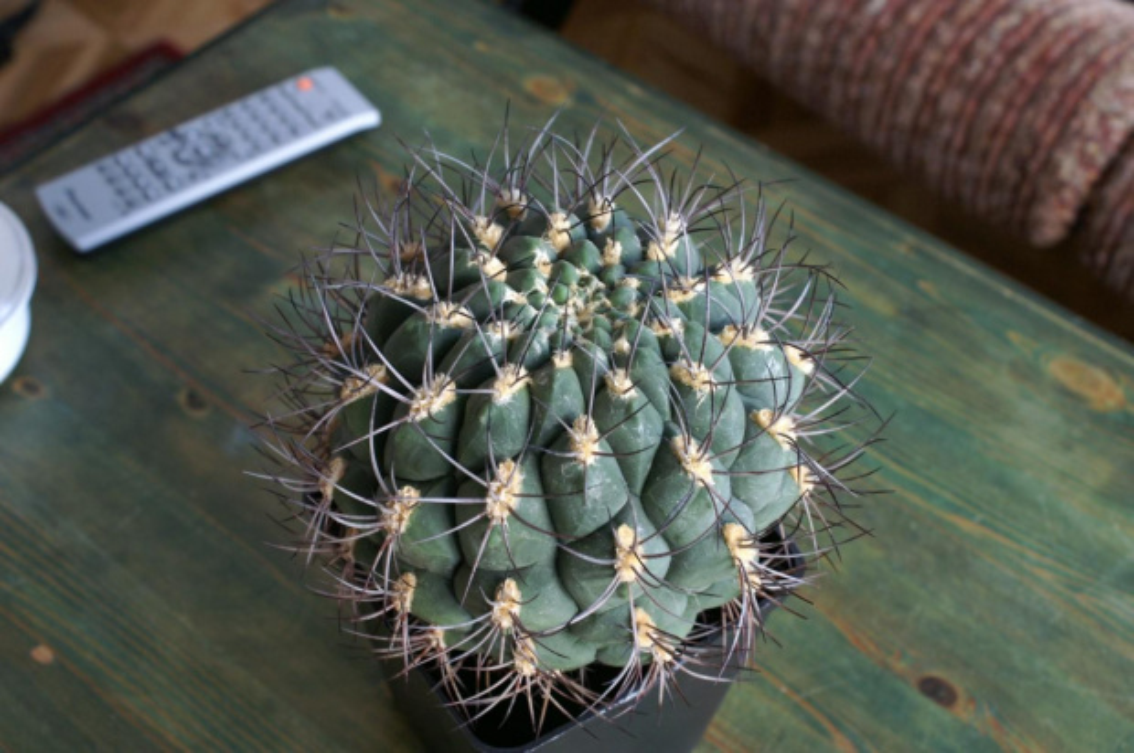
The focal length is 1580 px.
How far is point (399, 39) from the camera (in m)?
0.918
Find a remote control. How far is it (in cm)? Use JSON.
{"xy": [203, 156], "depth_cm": 82.8}
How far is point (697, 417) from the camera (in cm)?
52.5
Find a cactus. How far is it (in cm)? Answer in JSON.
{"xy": [562, 421], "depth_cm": 51.3}
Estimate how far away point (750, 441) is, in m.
0.536
